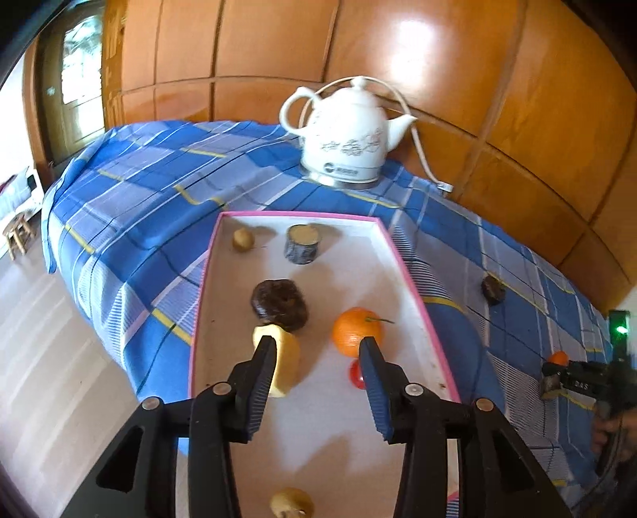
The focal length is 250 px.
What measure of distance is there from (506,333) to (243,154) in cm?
51.5

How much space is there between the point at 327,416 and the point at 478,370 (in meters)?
0.139

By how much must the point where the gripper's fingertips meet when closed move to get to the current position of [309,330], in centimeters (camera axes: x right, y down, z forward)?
(-0.5, 1.0, 7.4)

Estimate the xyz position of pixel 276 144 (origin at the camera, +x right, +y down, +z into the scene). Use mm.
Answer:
(-87, -287, 467)

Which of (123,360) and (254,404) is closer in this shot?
(254,404)

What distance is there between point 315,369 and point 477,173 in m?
0.535

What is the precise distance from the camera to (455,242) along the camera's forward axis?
1.147 ft

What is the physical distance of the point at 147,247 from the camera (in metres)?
0.237

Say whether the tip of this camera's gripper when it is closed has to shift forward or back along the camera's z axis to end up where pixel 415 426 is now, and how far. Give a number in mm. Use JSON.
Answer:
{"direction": "back", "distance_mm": 71}

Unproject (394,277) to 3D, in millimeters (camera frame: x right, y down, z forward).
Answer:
(81, 0, 246)

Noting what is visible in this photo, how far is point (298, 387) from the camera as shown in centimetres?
17.0

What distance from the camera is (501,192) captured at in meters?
0.421

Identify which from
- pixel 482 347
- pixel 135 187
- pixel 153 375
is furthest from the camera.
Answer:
pixel 135 187

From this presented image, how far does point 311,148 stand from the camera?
370 millimetres

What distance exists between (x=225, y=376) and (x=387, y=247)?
0.205 meters

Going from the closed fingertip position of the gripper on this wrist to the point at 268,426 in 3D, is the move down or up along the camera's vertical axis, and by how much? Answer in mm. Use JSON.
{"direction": "down", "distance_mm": 69}

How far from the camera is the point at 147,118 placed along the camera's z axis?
712mm

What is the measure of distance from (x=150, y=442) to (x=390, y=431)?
0.072 meters

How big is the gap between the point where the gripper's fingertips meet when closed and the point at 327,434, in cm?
7.9

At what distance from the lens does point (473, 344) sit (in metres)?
0.191

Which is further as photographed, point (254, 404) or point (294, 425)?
point (294, 425)

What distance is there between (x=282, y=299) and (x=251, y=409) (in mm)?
124

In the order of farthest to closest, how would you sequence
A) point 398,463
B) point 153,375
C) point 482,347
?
1. point 482,347
2. point 153,375
3. point 398,463

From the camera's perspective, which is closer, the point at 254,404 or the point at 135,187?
the point at 254,404

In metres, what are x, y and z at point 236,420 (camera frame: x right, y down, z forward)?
(-0.024, 0.043, 0.062)

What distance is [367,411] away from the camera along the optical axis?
163 mm

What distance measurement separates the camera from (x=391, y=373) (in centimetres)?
8.8
